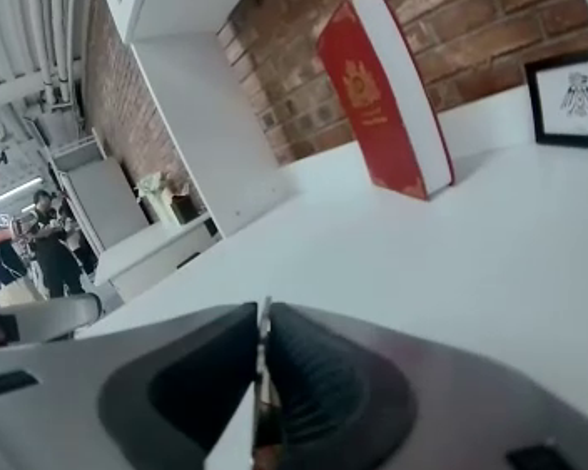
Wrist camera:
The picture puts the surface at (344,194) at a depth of 0.484 metres.
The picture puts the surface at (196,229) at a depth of 1.088 metres.
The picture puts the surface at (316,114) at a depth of 0.582 metres.
